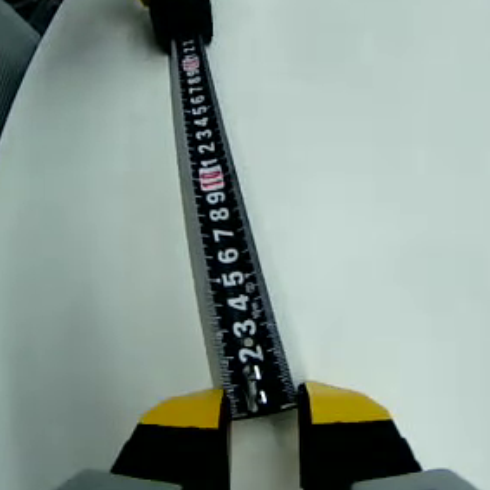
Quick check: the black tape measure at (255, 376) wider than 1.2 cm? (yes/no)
Yes

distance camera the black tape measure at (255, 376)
11 cm

